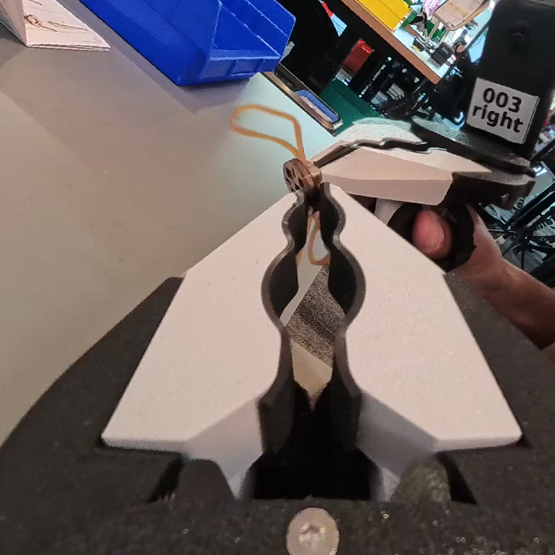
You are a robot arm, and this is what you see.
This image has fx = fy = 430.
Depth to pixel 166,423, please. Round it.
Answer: I'd say 7 cm.
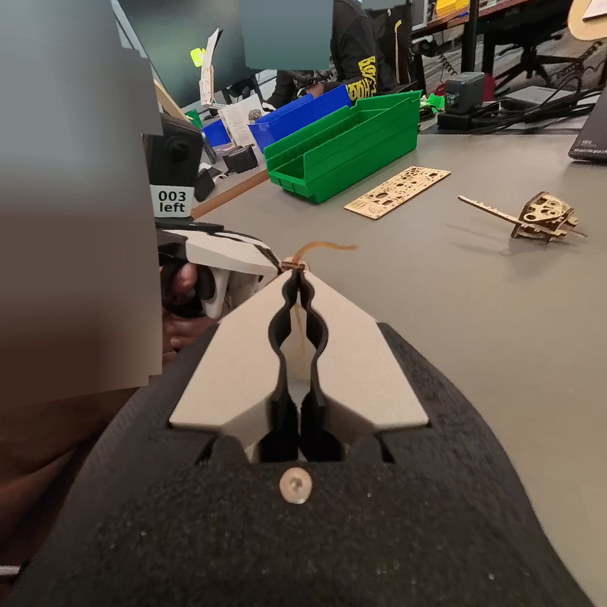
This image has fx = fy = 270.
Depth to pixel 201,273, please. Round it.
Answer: I'd say 18 cm.
